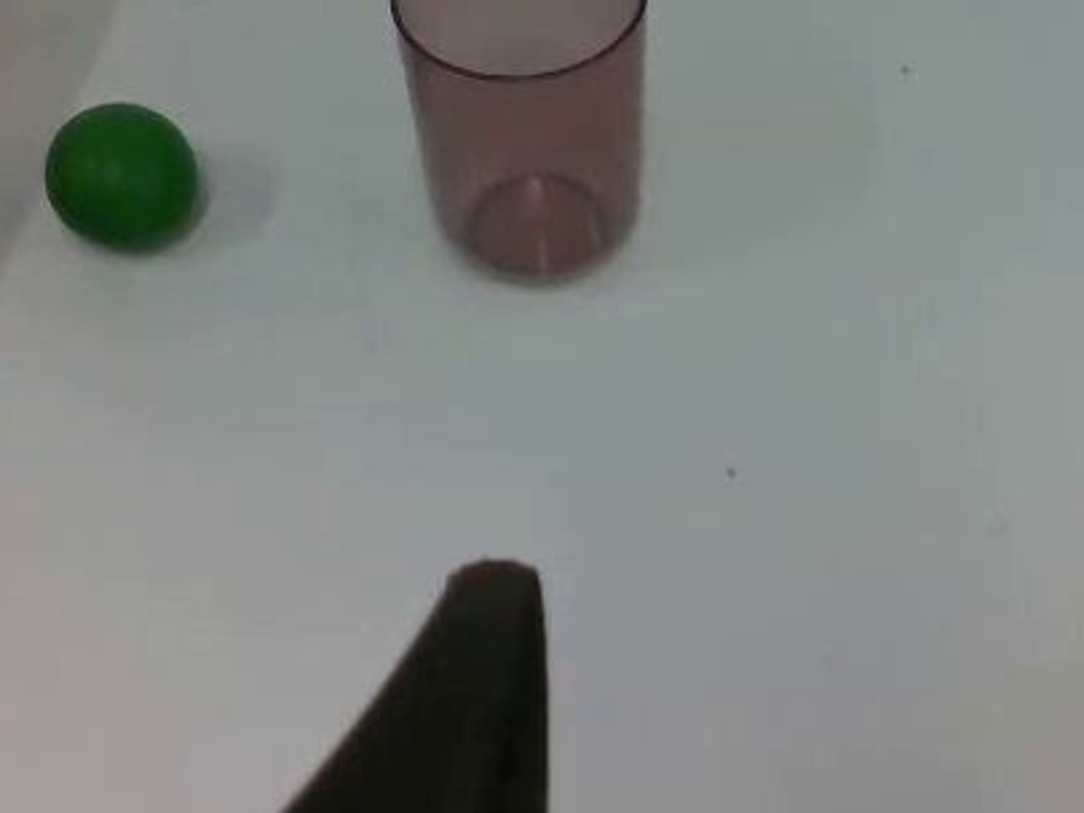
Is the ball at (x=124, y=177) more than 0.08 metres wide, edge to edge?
No

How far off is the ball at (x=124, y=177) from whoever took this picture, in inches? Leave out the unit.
18.9

